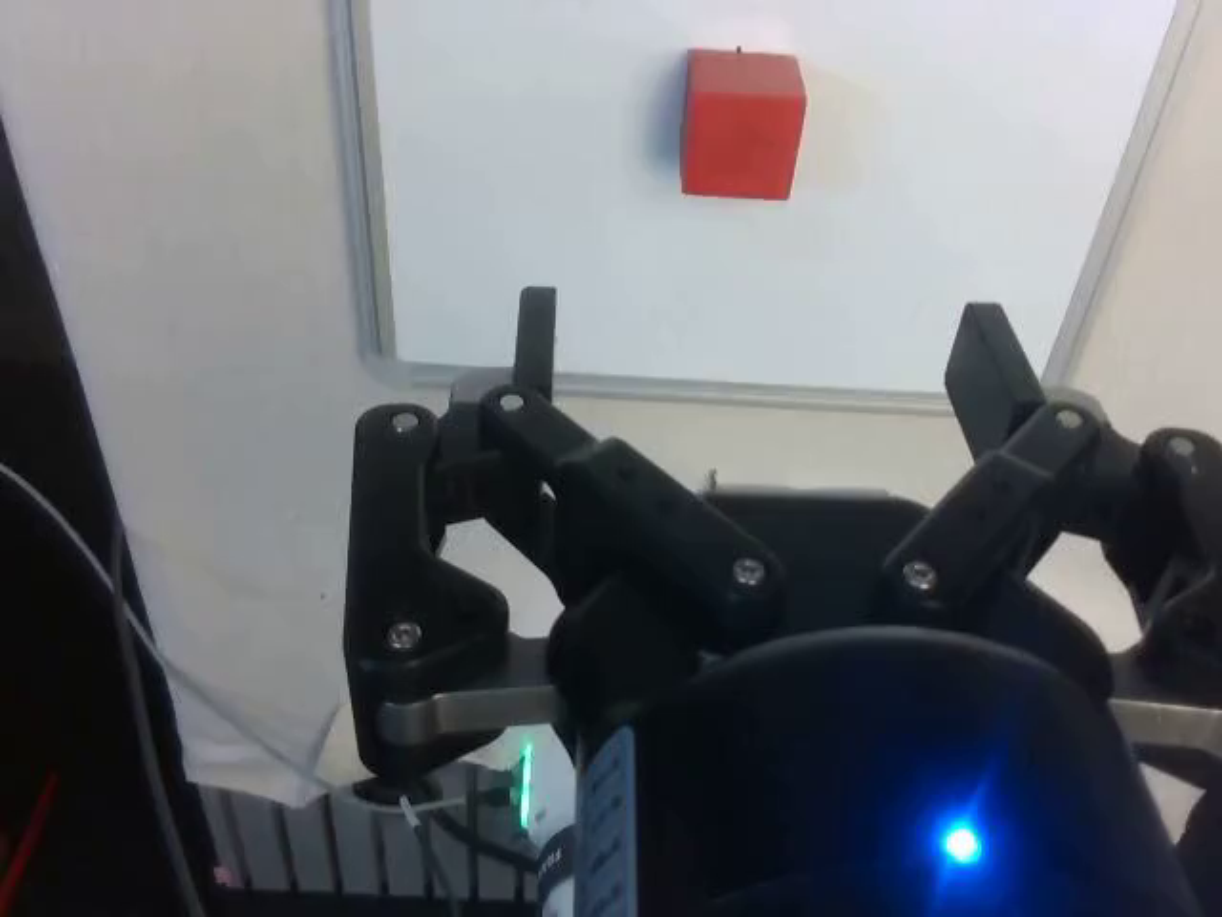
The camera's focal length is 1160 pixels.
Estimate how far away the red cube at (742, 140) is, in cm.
51.9
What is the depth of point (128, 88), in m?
0.569
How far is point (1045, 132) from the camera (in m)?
0.562
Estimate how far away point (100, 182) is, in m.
0.602
